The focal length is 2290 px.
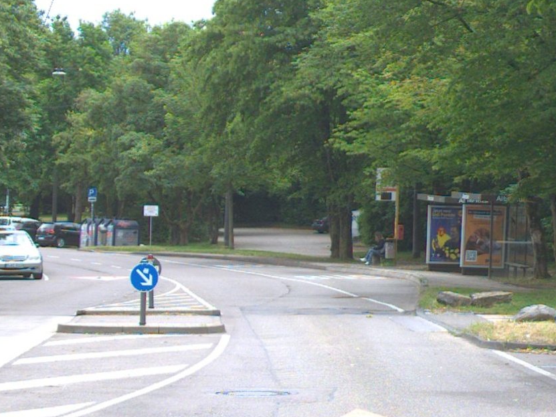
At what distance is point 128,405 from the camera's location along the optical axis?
19730mm

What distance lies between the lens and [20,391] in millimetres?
21220

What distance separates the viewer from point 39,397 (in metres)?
20.5

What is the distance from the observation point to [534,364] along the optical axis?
86.1 ft

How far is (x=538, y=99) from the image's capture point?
49816 mm

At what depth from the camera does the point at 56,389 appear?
2135cm

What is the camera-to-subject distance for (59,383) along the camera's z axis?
22371 millimetres

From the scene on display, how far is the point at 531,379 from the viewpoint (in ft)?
77.8

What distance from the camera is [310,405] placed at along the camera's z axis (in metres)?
19.6

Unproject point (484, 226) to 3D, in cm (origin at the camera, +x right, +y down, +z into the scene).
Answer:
(616, 54, 6825)
